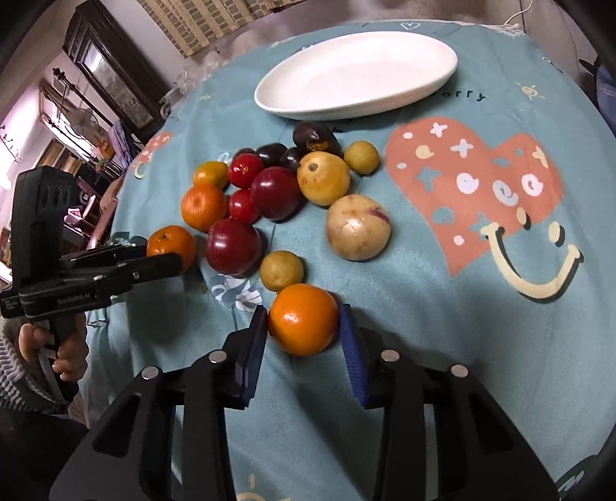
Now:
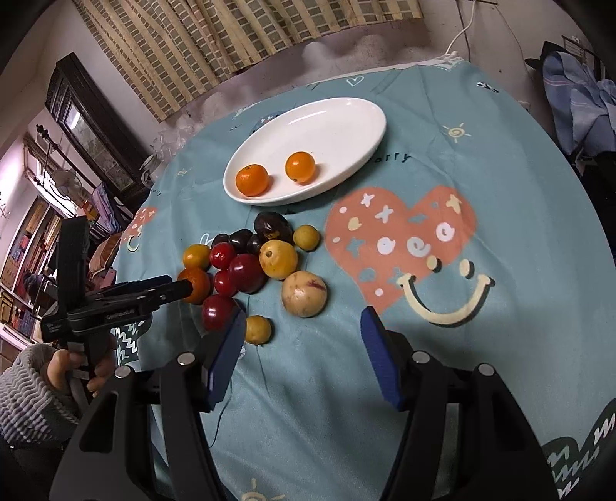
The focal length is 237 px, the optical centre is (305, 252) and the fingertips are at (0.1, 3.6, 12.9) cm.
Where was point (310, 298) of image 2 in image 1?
[371, 232]
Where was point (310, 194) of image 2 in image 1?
[367, 110]
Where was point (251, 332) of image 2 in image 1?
[275, 273]
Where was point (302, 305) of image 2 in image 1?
[358, 240]
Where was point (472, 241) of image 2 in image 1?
[561, 204]
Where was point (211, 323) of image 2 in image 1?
[217, 255]
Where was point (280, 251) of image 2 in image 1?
[330, 164]
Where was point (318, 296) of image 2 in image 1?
[381, 232]
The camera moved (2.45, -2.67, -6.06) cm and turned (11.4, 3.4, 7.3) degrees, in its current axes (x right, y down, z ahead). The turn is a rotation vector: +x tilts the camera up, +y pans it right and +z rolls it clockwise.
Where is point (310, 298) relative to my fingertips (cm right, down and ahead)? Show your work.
Same point in image 1: (371, 232)
Lens distortion: small
Without the rotation = (371, 232) rotated by (-11.4, -3.4, -7.3) degrees = (356, 272)
Parallax in x = 356 - 310 = 46 px
Pixels from centre = 356 - 305 = 51 px
Depth = (focal length * move right - pixels from centre * move ahead) / parallax = (237 * 2.45 - 51 * (-6.06)) / 46 = (580.65 - (-309.06)) / 46 = 889.71 / 46 = 19.3 cm
Right of the camera = (x - centre x) * depth / focal length = (310 - 305) * 19.3 / 237 = 0.4 cm
Down from the camera = (y - centre y) * depth / focal length = (298 - 252) * 19.3 / 237 = 3.7 cm
Offset = (right, down, depth) - fingertips = (0.4, 3.7, 19.3) - (0.1, 3.6, 12.9) = (0.3, 0.1, 6.4) cm
Would closing now pinch that exact spot? no
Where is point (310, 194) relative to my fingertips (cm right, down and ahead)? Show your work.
Same point in image 1: (367, 110)
Lens distortion: too large to triangulate
Depth by eye: about 25.3 cm
Right of the camera = (x - centre x) * depth / focal length = (310 - 305) * 25.3 / 237 = 0.5 cm
Down from the camera = (y - centre y) * depth / focal length = (194 - 252) * 25.3 / 237 = -6.2 cm
Offset = (right, down, depth) - fingertips = (0.5, -6.2, 25.3) - (0.1, 3.6, 12.9) = (0.4, -9.8, 12.4) cm
Would closing now pinch that exact spot? no
